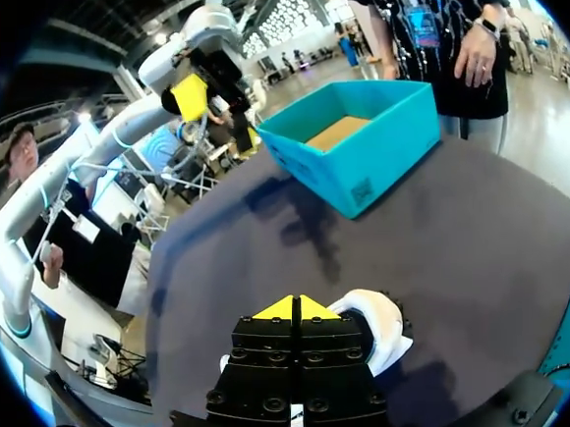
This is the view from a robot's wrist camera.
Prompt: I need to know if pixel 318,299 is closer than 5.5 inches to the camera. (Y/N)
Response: N.

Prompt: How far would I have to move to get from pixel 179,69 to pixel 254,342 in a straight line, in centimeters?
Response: I'd say 22.4 centimeters.

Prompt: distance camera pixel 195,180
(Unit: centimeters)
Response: 247.6 centimeters.

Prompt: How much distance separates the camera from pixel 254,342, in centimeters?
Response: 7.0 centimeters from the camera.

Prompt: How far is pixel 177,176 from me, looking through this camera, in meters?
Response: About 2.381 meters from the camera.

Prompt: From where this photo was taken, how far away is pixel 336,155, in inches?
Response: Maybe 10.6 inches.

